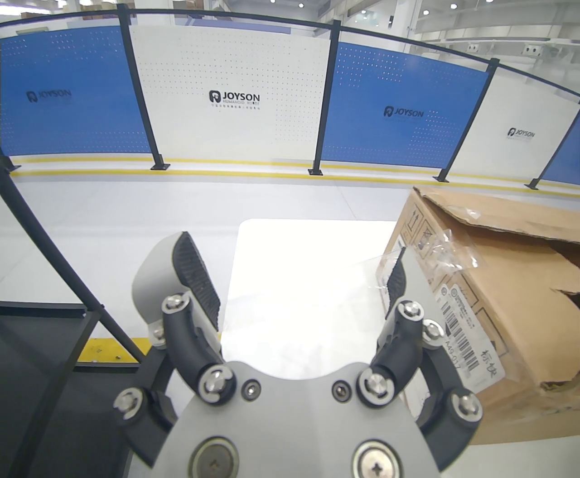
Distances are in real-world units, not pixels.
Operator: Estimate the distance that separates pixel <80, 385> and pixel <325, 59>.
Robot: approx. 226 cm
Operator: What's the spatial distance between pixel <381, 119> and pixel <217, 50>?
Robot: approx. 145 cm
Operator: Say how far pixel <132, 368> is from pixel <331, 320>.
Robot: approx. 72 cm
